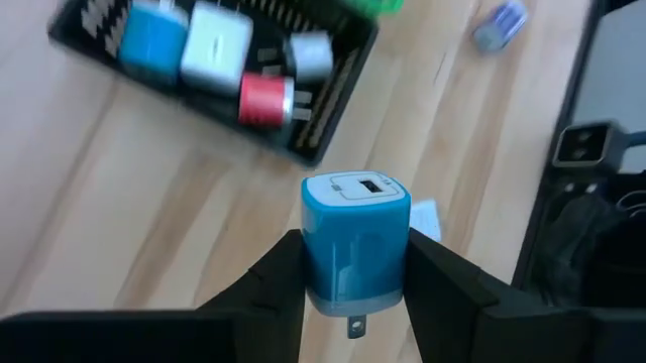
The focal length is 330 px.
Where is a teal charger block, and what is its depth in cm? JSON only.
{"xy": [355, 201], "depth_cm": 8.6}
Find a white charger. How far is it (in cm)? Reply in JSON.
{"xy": [214, 58], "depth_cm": 20.5}
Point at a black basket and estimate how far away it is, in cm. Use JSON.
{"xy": [281, 16], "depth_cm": 23.8}
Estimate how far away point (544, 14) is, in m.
0.338
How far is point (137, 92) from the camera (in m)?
0.218
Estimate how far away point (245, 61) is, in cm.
21.6
